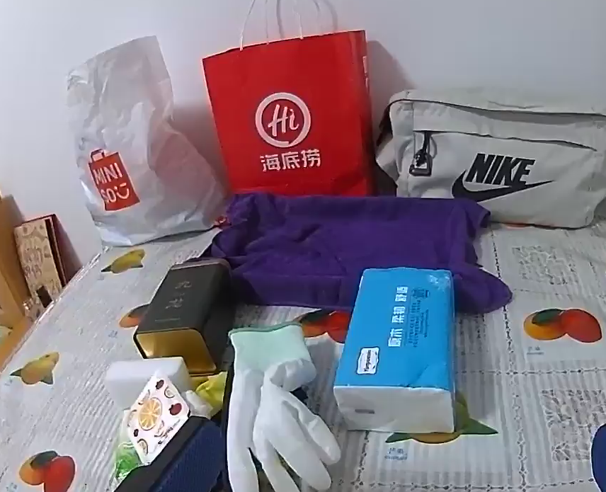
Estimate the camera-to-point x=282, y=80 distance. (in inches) 24.0 inches
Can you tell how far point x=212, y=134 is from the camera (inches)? 31.4 inches
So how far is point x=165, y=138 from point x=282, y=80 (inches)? 7.8 inches
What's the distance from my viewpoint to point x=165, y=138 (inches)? 25.3 inches
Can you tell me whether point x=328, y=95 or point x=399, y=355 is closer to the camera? Point x=399, y=355
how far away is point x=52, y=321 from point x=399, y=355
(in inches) 21.2 inches
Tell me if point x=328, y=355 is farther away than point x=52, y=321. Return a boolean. False
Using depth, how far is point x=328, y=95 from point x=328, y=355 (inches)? 14.7 inches
